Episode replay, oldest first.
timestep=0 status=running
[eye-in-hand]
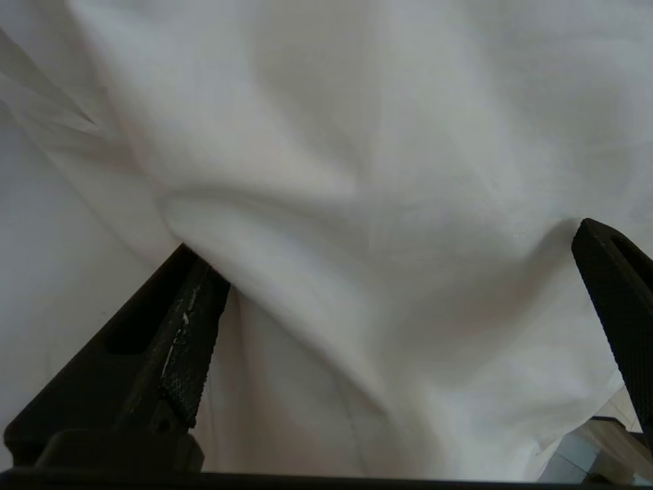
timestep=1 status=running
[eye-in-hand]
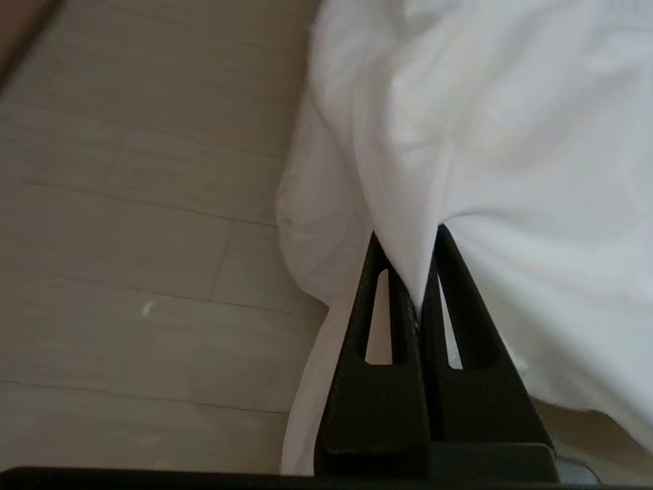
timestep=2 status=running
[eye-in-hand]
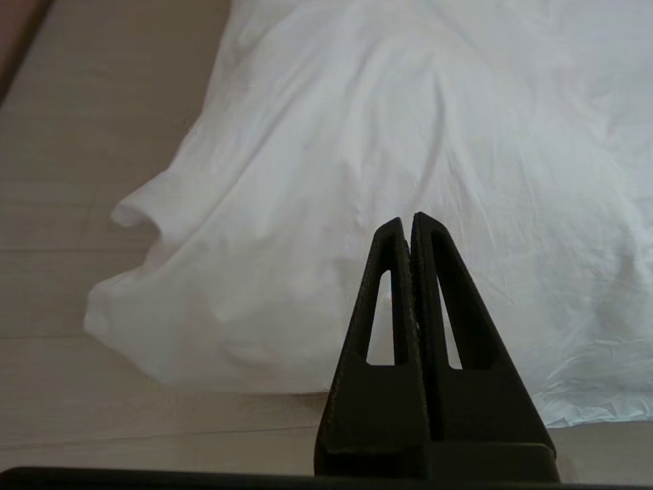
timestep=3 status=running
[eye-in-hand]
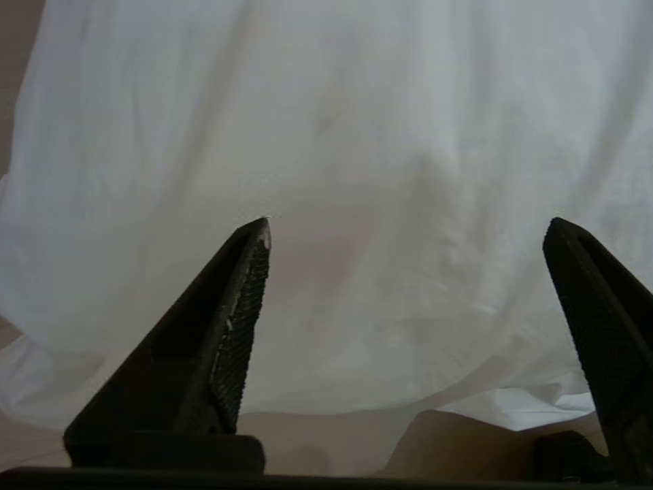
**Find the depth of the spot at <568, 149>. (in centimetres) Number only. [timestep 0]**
11.3

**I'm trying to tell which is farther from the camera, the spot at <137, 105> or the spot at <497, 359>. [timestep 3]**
spot at <497, 359>

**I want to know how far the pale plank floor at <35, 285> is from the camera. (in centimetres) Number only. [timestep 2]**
95.5

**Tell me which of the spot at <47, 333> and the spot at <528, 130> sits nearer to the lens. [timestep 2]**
spot at <528, 130>

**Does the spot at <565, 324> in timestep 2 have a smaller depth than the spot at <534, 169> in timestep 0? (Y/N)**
N

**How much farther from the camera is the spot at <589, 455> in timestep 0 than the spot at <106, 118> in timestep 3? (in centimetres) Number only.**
33.4

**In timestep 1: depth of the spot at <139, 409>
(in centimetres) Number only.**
79.9

